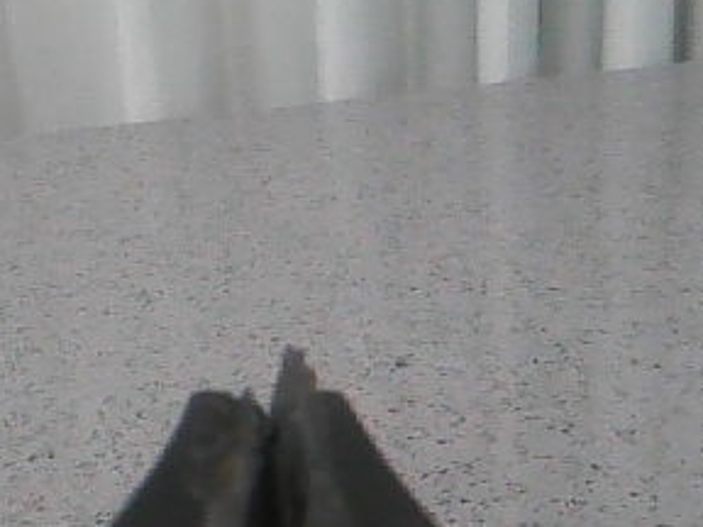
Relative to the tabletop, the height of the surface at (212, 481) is 0.192m.
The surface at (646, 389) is 0.000m above the tabletop.
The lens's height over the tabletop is 0.251m.
